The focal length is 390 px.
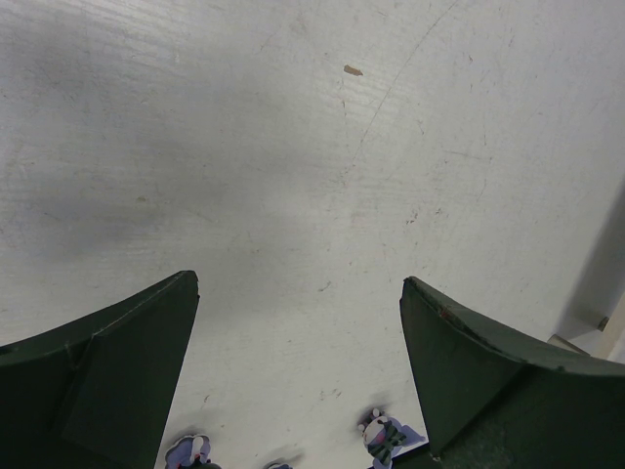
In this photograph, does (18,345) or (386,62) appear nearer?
(18,345)

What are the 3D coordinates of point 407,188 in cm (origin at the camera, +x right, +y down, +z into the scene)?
(6.5, -3.4, 25.5)

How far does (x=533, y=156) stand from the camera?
1.041 feet

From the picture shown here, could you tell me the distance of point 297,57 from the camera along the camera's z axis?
0.183 metres

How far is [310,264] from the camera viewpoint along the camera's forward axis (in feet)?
0.780

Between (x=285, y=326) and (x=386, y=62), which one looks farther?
(x=285, y=326)

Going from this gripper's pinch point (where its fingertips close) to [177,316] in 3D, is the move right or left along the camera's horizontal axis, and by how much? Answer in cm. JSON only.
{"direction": "left", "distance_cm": 4.0}

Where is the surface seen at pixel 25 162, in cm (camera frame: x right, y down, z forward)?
(-10.9, -2.9, 14.5)

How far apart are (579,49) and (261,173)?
27.5cm

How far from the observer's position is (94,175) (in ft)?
0.519

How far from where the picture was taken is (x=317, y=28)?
0.182 metres

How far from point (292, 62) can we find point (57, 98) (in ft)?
0.330

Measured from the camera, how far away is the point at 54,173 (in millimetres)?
151

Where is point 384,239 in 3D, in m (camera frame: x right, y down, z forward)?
(0.050, 0.001, 0.263)

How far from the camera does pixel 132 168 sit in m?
0.165

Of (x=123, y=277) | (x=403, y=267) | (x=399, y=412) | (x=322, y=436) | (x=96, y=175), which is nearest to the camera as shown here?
(x=96, y=175)

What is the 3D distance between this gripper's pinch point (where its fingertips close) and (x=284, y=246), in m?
0.075

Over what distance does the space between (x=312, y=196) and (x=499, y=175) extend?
17.2 centimetres

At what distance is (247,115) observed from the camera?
0.182 meters

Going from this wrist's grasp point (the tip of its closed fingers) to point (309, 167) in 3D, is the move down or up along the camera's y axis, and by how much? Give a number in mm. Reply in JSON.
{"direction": "up", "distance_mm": 56}

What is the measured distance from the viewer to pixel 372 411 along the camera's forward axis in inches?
13.49

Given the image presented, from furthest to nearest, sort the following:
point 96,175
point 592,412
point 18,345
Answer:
point 96,175 → point 18,345 → point 592,412

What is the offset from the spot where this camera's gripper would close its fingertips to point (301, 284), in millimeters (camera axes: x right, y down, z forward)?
(-1, 12, 91)

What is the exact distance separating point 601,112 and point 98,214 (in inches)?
16.22

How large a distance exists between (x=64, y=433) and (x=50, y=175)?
0.116 m

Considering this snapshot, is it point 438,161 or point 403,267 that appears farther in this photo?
point 403,267

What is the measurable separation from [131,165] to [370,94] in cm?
13.0
